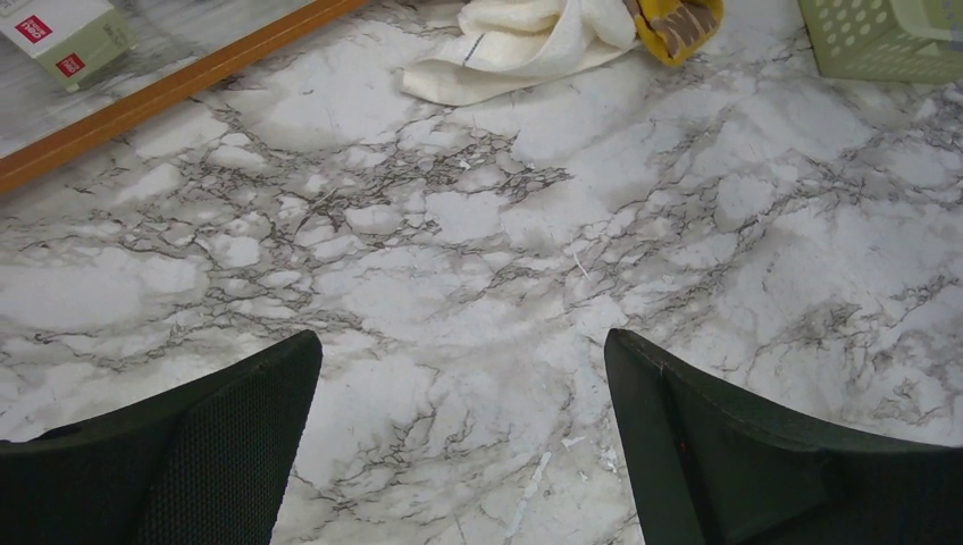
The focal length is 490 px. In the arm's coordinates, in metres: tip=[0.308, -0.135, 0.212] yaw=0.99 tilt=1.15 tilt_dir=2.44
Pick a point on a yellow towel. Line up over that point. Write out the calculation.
Yellow towel: at (677, 23)
Going straight down, the gripper lands at: (398, 378)
Gap right in the picture: about 0.215 m
Gap up in the picture: about 0.293 m
Picture right, in the arm's axes = (cos(yaw), sin(yaw)) = (cos(0.99), sin(0.99)) = (0.549, 0.836)
Picture up, in the arm's axes = (-sin(yaw), cos(yaw)) = (-0.836, 0.549)
Move = gap right * picture right + gap up * picture up = 0.215 * (0.549, 0.836) + 0.293 * (-0.836, 0.549) = (-0.127, 0.341) m
New position = tip + move = (0.308, -0.135) + (-0.127, 0.341) = (0.181, 0.206) m
Distance to move = sqrt((-0.127)^2 + 0.341^2) = 0.364 m
Lined up already (within 0.02 m)? 0.364 >= 0.02, so no
